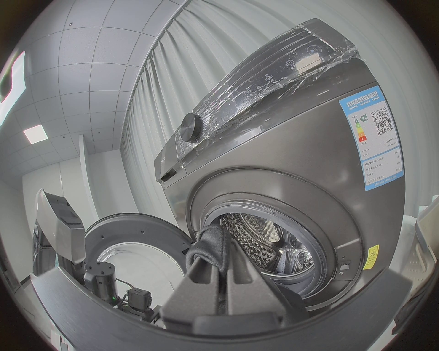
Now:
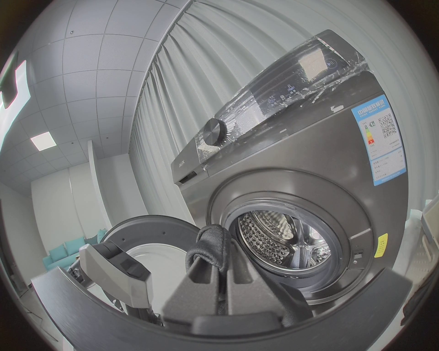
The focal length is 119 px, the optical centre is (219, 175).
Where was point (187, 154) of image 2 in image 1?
[168, 151]
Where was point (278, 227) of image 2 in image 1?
[265, 229]
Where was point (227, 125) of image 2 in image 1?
[203, 120]
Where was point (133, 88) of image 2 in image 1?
[127, 83]
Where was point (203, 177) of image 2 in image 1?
[181, 175]
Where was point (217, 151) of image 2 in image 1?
[193, 147]
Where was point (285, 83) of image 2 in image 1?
[262, 72]
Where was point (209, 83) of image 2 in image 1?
[201, 81]
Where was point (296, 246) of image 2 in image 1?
[283, 250]
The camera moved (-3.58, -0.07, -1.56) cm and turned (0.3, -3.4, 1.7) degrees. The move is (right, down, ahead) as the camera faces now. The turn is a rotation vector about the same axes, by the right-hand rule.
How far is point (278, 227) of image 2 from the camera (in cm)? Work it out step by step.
Match in image 1: (265, 229)
Lens distortion: too large to triangulate
Estimated depth ≈ 52.3 cm
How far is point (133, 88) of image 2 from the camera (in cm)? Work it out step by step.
Match in image 1: (127, 83)
Lens distortion: too large to triangulate
Estimated depth ≈ 165.4 cm
